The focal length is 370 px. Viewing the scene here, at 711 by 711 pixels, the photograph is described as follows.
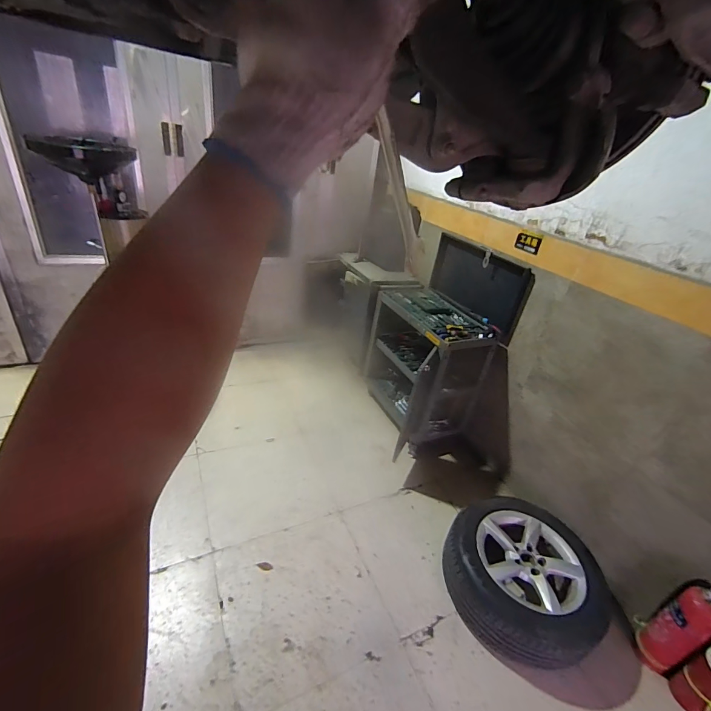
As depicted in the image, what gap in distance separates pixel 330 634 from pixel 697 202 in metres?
2.030

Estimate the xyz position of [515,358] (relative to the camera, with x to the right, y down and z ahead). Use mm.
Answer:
(897, 19, 2048)

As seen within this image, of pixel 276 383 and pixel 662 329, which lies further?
pixel 276 383

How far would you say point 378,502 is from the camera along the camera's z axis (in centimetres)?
187.3

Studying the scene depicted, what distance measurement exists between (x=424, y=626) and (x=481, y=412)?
3.760ft

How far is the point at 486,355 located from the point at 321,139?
2.090 m

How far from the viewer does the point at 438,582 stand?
1.607 metres

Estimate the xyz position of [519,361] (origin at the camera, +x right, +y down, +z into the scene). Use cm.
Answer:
(91.0, 3.2, 203.2)

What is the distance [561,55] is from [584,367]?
5.232 ft

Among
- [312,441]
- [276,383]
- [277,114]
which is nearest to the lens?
[277,114]

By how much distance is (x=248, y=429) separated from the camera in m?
2.263

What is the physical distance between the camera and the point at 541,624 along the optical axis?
1.342 meters

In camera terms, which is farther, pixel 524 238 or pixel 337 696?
pixel 524 238

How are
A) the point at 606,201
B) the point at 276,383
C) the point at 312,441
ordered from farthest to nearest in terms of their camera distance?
the point at 276,383 → the point at 312,441 → the point at 606,201

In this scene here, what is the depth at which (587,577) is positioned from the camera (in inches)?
58.65

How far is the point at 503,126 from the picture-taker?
438 mm

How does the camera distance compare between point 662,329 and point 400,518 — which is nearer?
point 662,329

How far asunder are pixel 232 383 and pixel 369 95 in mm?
2586

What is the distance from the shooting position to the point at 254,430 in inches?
89.27

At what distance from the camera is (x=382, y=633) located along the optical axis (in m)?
1.412

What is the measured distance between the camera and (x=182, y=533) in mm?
1795

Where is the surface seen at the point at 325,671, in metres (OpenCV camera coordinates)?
(-0.106, 1.118, 1.294)

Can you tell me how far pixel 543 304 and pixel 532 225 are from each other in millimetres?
420
